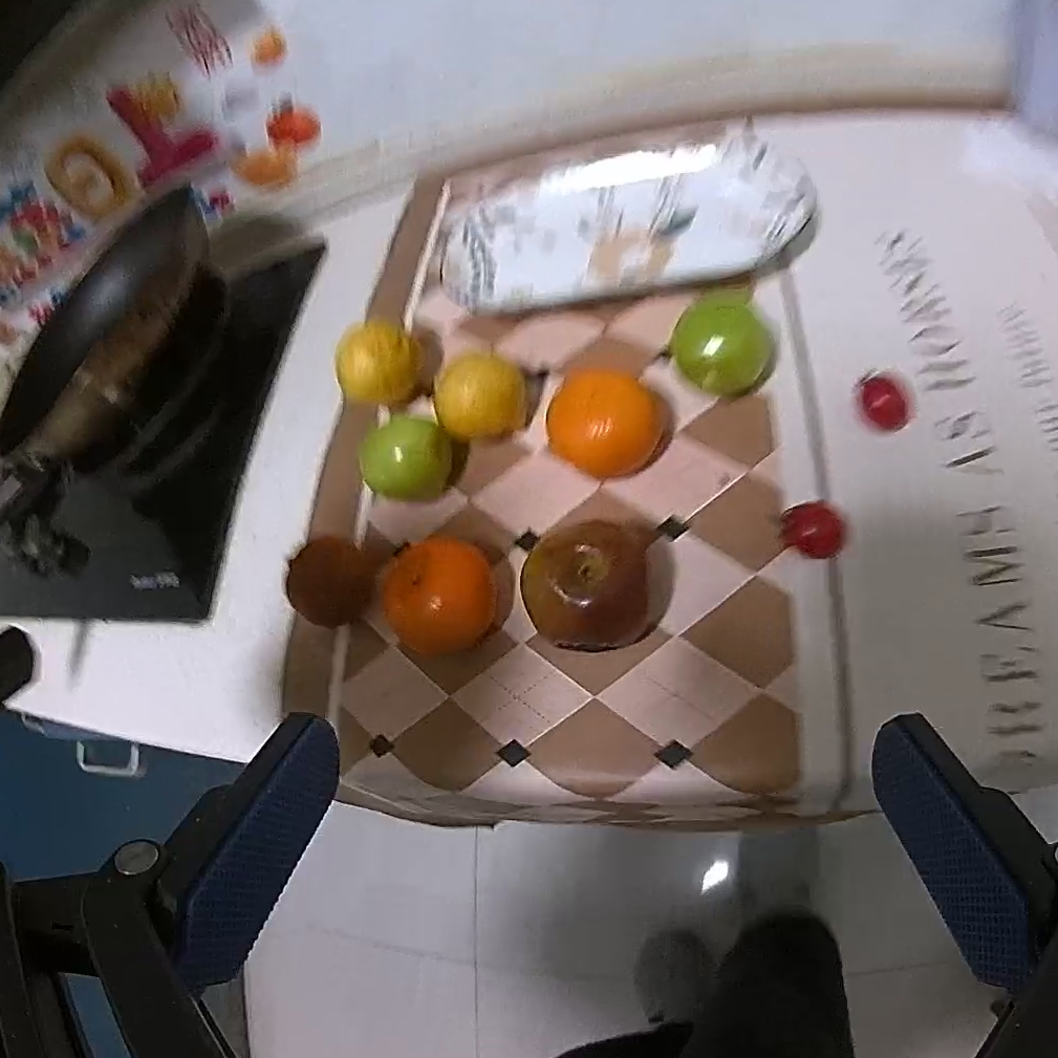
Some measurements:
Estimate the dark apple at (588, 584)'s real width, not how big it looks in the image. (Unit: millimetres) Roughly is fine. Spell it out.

sixty-one millimetres

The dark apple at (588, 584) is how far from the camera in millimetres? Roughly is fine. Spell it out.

two hundred eighty-six millimetres

